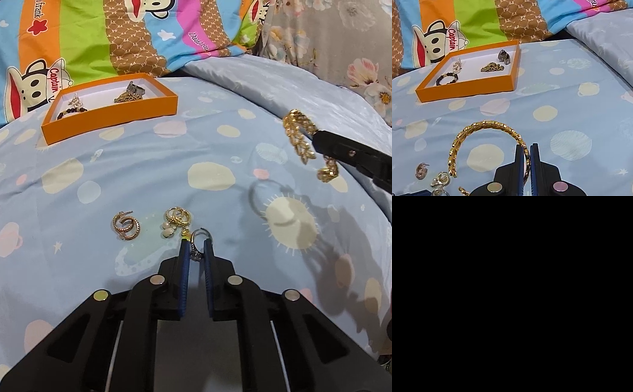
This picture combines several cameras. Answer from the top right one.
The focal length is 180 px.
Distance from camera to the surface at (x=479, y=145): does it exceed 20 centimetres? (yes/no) yes
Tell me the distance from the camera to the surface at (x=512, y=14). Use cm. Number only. 58.1
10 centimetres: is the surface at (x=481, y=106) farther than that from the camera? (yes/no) yes
